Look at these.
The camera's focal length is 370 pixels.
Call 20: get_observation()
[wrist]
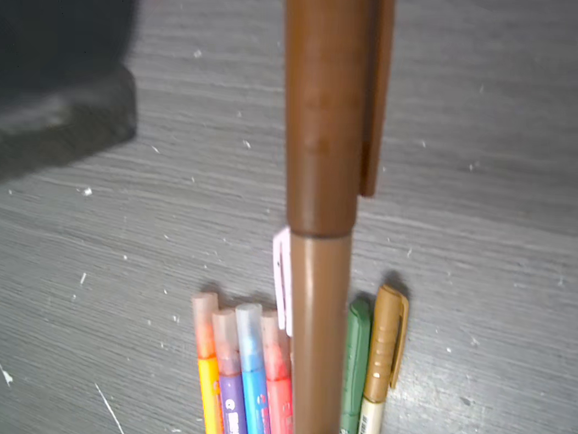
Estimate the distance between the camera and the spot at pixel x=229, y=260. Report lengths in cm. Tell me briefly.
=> About 22.3 centimeters from the camera.
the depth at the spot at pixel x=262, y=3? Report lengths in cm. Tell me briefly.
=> About 20.3 centimeters from the camera.
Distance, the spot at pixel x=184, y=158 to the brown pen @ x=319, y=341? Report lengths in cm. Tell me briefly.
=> approx 18.2 centimeters
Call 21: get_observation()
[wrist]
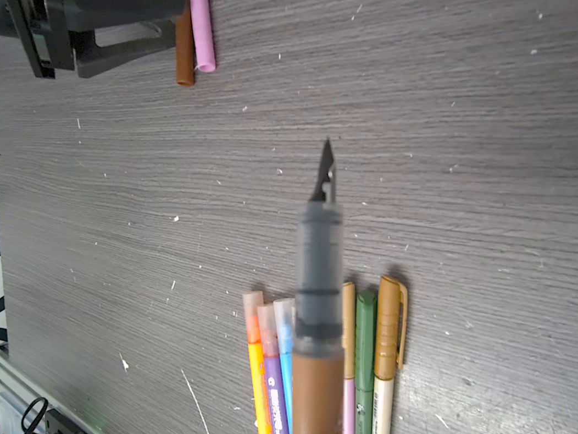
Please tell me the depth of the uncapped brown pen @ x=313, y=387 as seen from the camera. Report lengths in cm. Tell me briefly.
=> Around 7.1 centimeters.
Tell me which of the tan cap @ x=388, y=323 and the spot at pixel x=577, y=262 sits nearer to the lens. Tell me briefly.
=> Should be the spot at pixel x=577, y=262.
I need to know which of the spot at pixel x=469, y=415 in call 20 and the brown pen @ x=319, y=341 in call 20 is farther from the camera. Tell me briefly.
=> The spot at pixel x=469, y=415 in call 20.
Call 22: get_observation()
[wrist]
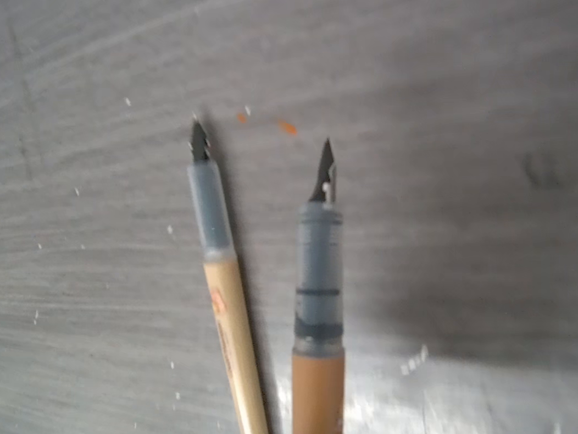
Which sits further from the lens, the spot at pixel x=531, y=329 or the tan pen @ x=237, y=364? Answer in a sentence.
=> The tan pen @ x=237, y=364 is deeper.
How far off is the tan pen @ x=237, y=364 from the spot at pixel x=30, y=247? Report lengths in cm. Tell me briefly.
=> Roughly 13.5 centimeters.
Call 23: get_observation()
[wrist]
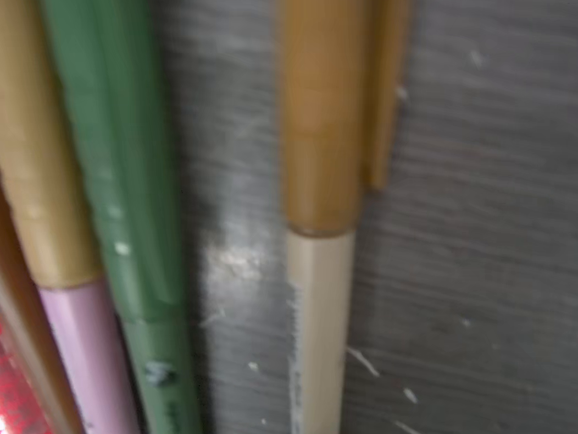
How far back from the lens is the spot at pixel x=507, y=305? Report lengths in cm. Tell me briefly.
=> 6.7 centimeters, roughly.
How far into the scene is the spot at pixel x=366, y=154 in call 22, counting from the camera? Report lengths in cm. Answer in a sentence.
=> The camera is 10.8 centimeters from the spot at pixel x=366, y=154 in call 22.
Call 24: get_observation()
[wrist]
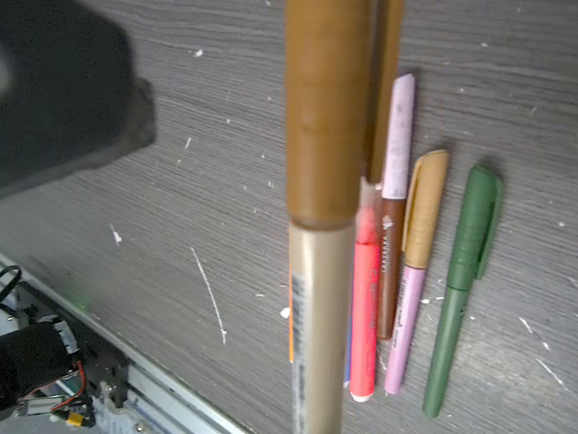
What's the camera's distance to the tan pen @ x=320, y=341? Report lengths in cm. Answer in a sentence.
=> Its depth is about 6.6 centimeters.
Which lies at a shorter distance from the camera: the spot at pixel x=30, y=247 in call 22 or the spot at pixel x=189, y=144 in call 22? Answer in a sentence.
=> The closer one is the spot at pixel x=189, y=144 in call 22.
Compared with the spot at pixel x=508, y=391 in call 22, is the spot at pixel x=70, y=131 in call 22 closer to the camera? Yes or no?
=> No.
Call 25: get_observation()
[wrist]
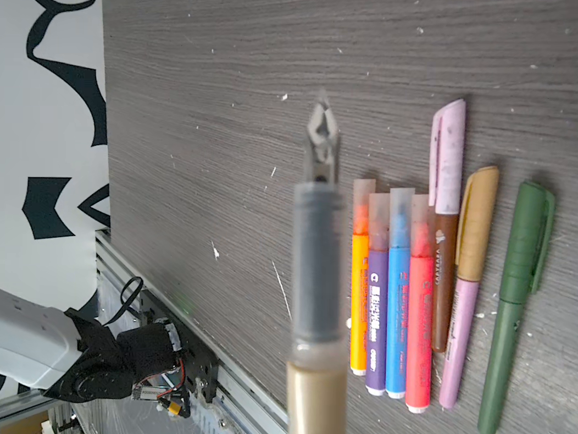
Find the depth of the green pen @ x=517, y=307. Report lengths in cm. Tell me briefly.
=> Maybe 18.1 centimeters.
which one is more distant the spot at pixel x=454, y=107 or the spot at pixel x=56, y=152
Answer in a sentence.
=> It would be the spot at pixel x=56, y=152.
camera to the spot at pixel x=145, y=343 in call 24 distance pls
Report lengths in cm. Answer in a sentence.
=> The camera is 36.2 centimeters from the spot at pixel x=145, y=343 in call 24.
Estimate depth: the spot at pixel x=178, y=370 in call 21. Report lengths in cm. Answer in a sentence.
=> It's 34.7 centimeters away.
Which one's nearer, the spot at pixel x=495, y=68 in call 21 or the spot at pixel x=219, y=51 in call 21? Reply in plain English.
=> The spot at pixel x=495, y=68 in call 21, by the look of it.
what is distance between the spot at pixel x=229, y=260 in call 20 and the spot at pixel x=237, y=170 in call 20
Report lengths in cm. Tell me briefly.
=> roughly 4.9 centimeters
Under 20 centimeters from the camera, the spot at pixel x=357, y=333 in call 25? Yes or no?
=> No.
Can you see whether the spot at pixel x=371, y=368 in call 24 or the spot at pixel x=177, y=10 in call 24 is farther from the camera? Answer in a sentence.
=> The spot at pixel x=177, y=10 in call 24 is the more distant one.
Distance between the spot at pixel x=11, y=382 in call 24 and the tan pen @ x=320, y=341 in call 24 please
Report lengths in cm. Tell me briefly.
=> Approximately 42.4 centimeters.
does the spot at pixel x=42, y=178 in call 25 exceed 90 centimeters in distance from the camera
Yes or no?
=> No.
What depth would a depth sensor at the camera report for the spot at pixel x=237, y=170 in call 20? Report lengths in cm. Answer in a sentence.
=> It's about 21.7 centimeters away.
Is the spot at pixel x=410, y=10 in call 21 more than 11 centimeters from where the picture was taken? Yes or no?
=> Yes.
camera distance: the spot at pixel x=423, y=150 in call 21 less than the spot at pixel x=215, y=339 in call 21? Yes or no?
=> Yes.
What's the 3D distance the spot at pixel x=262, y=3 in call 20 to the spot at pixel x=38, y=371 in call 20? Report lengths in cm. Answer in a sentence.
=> My estimate is 30.0 centimeters.
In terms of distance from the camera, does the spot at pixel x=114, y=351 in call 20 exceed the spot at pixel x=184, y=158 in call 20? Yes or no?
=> Yes.
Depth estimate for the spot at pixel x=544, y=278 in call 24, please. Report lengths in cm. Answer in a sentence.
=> That's 17.2 centimeters.
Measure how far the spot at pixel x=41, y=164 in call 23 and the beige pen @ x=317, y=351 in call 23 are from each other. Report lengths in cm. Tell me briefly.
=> 5.6 centimeters or so.
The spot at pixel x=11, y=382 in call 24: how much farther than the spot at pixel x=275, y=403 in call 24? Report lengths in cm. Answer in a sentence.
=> It's 8.2 centimeters deeper.
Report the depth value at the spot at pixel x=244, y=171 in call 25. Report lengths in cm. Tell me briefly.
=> Roughly 36.4 centimeters from the viewpoint.
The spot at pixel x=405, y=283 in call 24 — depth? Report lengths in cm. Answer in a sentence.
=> The camera is 20.0 centimeters from the spot at pixel x=405, y=283 in call 24.
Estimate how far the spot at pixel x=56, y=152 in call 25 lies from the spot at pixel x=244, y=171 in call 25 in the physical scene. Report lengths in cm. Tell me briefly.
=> approx 44.5 centimeters
